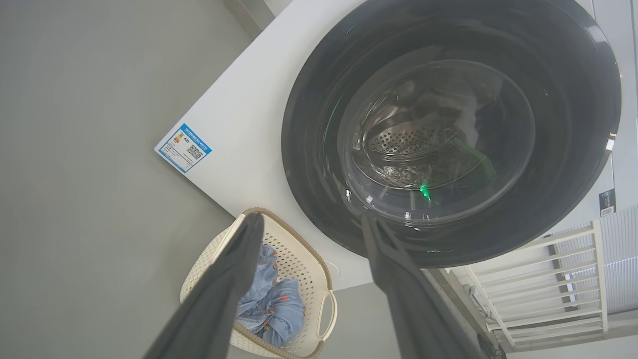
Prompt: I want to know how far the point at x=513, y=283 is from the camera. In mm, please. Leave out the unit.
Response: 1705

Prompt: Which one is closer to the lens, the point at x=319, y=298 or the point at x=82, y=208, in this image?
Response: point at x=82, y=208

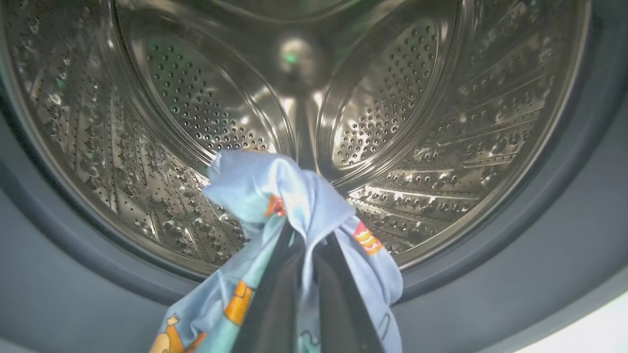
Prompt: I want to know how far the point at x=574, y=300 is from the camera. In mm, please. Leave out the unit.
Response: 118

